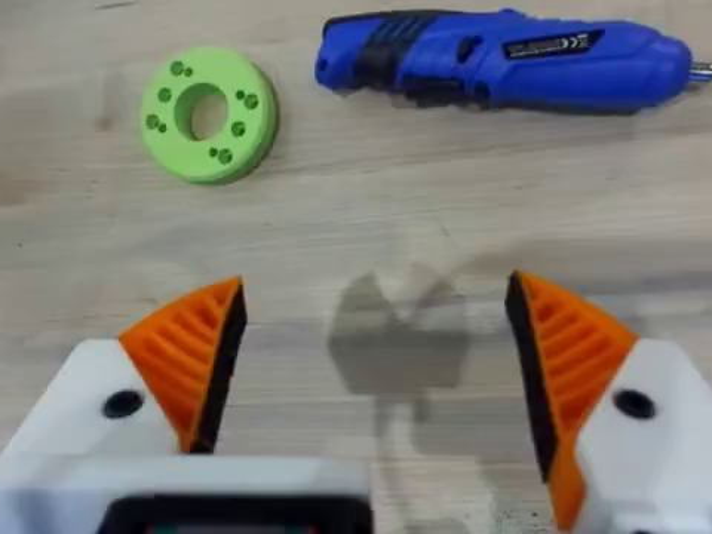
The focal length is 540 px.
Checking: how far is the blue screwdriver at [505, 63] from the point at [134, 85] in m? Use a full sentence.
From the blue screwdriver at [505, 63] to the point at [134, 85] it is 0.255 m.

is the blue screwdriver at [505, 63] further away than 0.13 m from cam
Yes or no?
Yes

How much more distant from the viewpoint is the point at [64, 288] than the point at [597, 74] in m? Use a full sentence.
Measured from the camera, the point at [64, 288] sits behind the point at [597, 74] by 0.105 m.

Let me know whether the point at [140, 137] is farther from the camera than 0.27 m. Yes or no?
Yes

Depth-wise, which is further back, the point at [376, 399] or the point at [28, 141]? Use a full sentence.
Measured from the camera, the farther of the point at [376, 399] and the point at [28, 141] is the point at [28, 141].

what depth is the point at [325, 190] at
I need it in m. Use a full sentence.
The point at [325, 190] lies at roughly 0.353 m from the camera.

